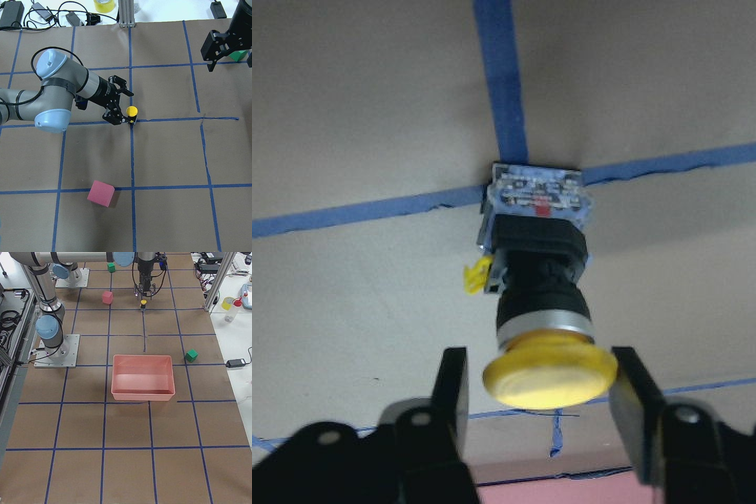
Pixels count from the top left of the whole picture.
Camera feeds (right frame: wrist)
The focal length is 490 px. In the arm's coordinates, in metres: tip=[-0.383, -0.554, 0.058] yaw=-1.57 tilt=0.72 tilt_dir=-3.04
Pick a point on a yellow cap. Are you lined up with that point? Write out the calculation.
Yellow cap: at (549, 376)
Going straight down, the gripper lands at: (519, 221)
Gap right in the picture ≈ 0.001 m
Gap up in the picture ≈ 0.026 m (as if seen from straight overhead; perspective puts the point's pixel below the landing spot)
Picture right, in the arm's axes = (cos(yaw), sin(yaw)) = (cos(-1.57), sin(-1.57)) = (0.001, -1.000)
Picture up, in the arm's axes = (-sin(yaw), cos(yaw)) = (1.000, 0.001)
Move = gap right × picture right + gap up × picture up = 0.001 × (0.001, -1.000) + 0.026 × (1.000, 0.001) = (0.026, -0.001) m
Goal = tip + move = (-0.383, -0.554) + (0.026, -0.001) = (-0.357, -0.555) m
Distance to move = √(0.026² + (-0.001)²) = 0.026 m
Lined up (within 0.02 m)? 0.026 ≥ 0.02, so no
